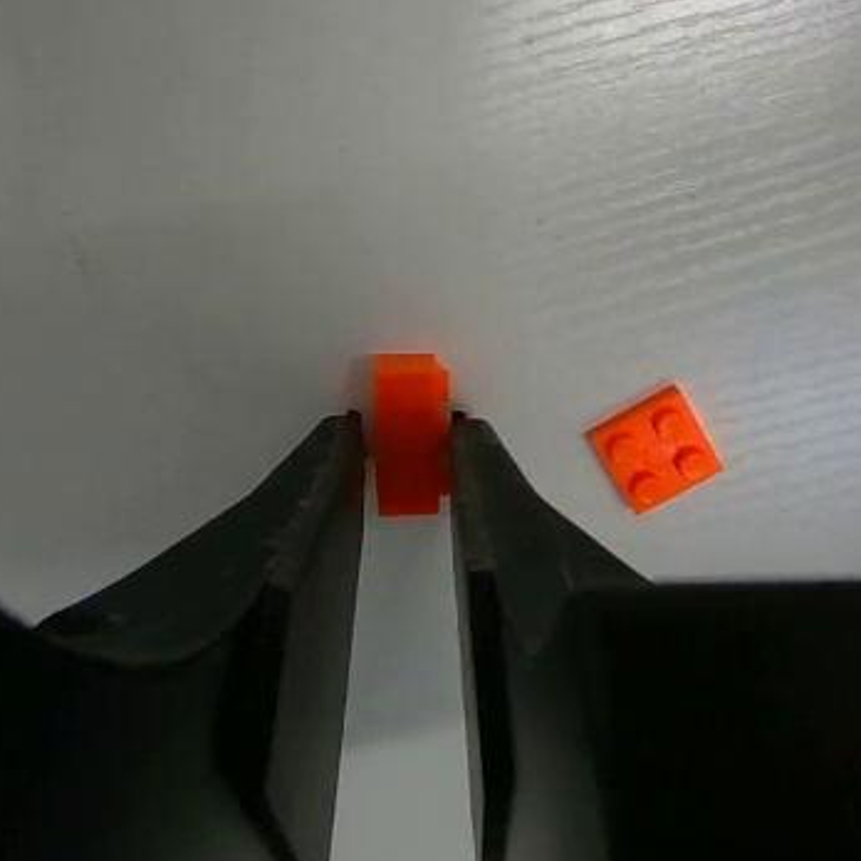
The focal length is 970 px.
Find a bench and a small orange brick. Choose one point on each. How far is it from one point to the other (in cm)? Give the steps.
Bench: pixel (835, 21), depth ≈ 13.6 cm
Small orange brick: pixel (411, 426), depth ≈ 14.7 cm
Difference across the image ≈ 8.4 cm
Depth difference = 14.7 − 13.6 = 1.1 cm
Distance = √(difference across the image² + depth difference²) = √(8.4² + 1.1²) = 8.5 cm
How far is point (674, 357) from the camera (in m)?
0.150
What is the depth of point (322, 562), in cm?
9.6
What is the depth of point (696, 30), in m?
0.136
